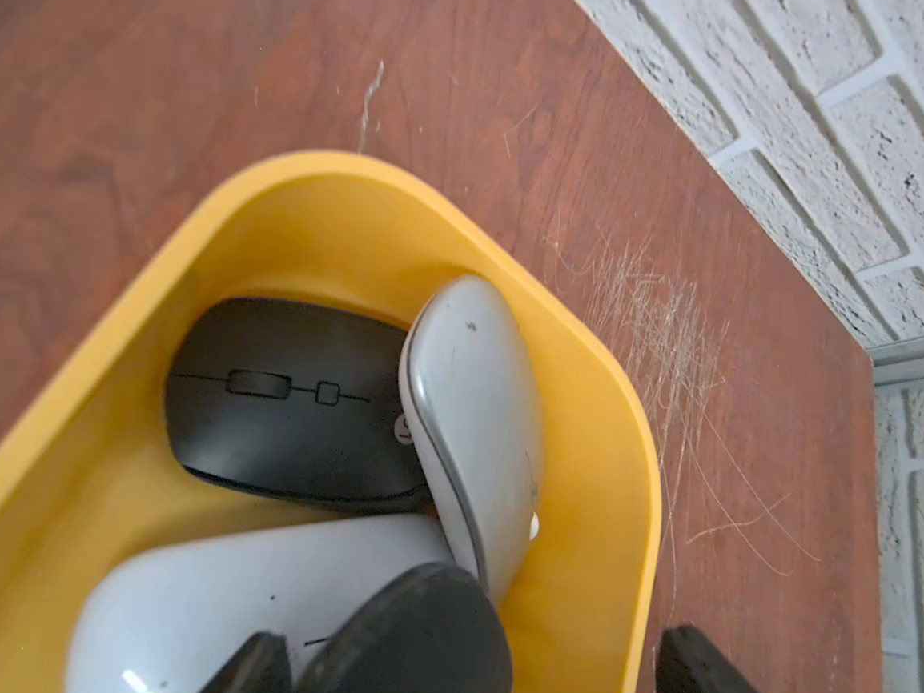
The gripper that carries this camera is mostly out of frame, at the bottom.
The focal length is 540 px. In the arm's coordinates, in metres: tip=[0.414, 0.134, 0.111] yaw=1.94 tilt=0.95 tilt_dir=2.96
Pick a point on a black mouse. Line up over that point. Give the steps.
Black mouse: at (283, 400)
Where the gripper would land: (329, 617)
Error right in the picture: about -0.019 m
Error up in the picture: about 0.056 m
Picture right, in the arm's axes = (cos(yaw), sin(yaw)) = (cos(1.94), sin(1.94)) = (-0.361, 0.933)
Picture up, in the arm's axes = (-sin(yaw), cos(yaw)) = (-0.933, -0.361)
Move = error right * picture right + error up * picture up = -0.019 * (-0.361, 0.933) + 0.056 * (-0.933, -0.361) = (-0.045, -0.038) m
Target = tip + move = (0.414, 0.134) + (-0.045, -0.038) = (0.369, 0.096) m
Distance to move = sqrt((-0.045)^2 + (-0.038)^2) = 0.059 m
Lined up to begin with (within 0.02 m)? 0.059 >= 0.02, so no
